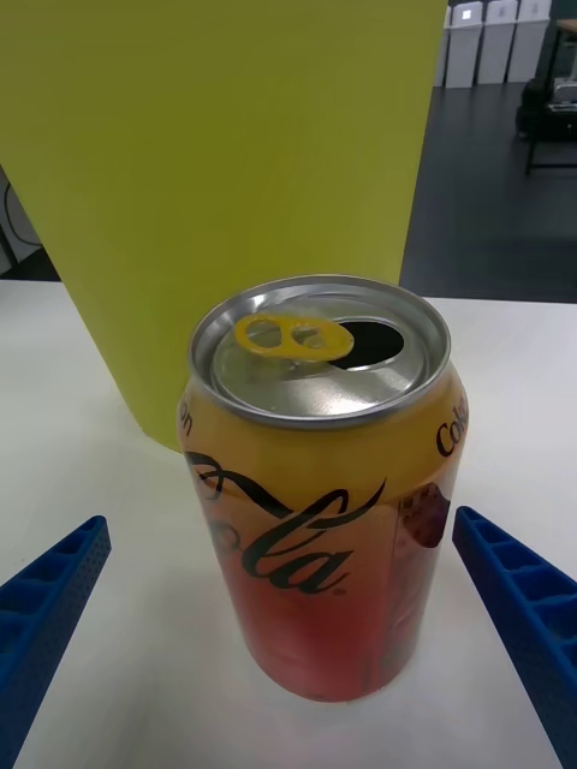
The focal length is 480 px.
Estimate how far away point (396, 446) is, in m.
0.084
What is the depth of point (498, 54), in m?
3.390
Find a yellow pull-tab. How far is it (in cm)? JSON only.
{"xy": [263, 334], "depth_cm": 10.0}
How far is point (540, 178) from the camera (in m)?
2.468
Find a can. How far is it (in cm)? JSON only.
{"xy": [325, 506], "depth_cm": 8.5}
